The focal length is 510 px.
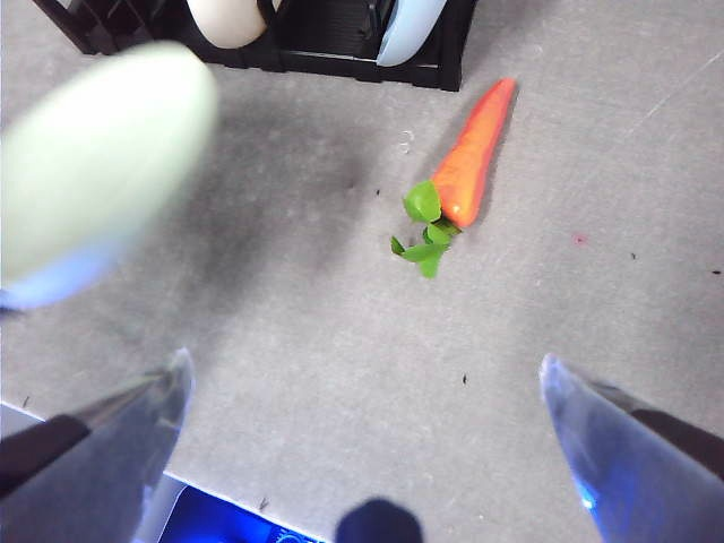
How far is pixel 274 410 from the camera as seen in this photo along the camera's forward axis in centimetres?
37.5

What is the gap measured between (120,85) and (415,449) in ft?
1.039

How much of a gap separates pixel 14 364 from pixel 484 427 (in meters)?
0.383

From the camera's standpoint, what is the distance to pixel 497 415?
0.347 meters

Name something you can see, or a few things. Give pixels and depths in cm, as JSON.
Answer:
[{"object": "carrot", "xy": [475, 153], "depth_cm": 38.4}]

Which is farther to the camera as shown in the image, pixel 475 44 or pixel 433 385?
pixel 475 44

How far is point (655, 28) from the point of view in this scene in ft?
1.392

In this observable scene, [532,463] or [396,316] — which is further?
[396,316]

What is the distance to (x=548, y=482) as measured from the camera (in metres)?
0.329

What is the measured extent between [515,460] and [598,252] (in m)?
0.159

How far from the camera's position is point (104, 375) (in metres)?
0.407

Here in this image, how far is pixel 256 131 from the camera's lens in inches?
18.22

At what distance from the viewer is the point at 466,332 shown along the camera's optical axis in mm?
370

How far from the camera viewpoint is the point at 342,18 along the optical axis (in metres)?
0.476

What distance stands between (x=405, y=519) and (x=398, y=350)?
112 millimetres

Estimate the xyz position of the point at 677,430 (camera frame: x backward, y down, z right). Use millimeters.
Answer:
(-94, 29, 56)

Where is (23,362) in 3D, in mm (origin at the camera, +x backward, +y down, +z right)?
(-424, 77, -288)

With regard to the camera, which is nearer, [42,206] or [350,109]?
[42,206]
